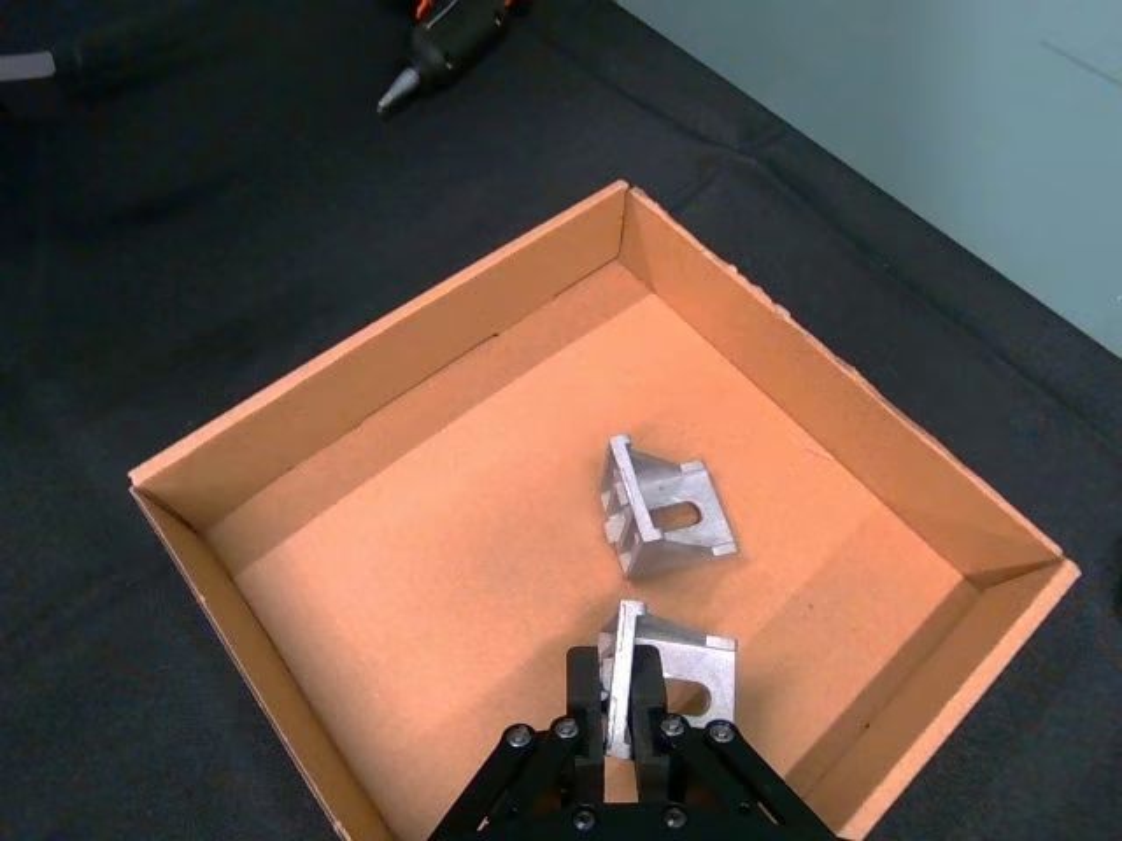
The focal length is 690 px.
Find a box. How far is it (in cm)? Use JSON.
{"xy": [379, 526], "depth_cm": 23.7}
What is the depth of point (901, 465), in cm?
23.4
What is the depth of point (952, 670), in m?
0.196
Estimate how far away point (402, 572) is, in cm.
23.0
